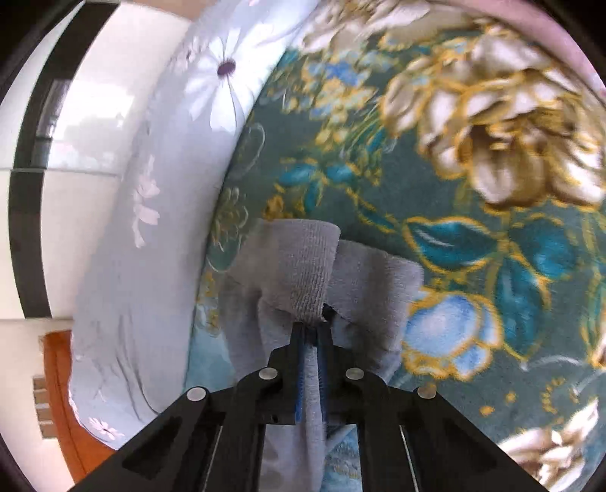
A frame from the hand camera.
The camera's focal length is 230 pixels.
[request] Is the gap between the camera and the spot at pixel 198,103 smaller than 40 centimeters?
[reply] yes
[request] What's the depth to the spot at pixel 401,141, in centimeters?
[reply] Around 14.4 centimeters.
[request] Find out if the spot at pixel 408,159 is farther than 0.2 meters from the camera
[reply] no
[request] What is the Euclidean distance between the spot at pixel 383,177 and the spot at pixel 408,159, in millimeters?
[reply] Straight line: 23 millimeters.
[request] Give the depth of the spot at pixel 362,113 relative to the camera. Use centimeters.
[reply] 16.1 centimeters.
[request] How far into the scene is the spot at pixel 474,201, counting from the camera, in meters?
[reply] Roughly 0.116 meters.
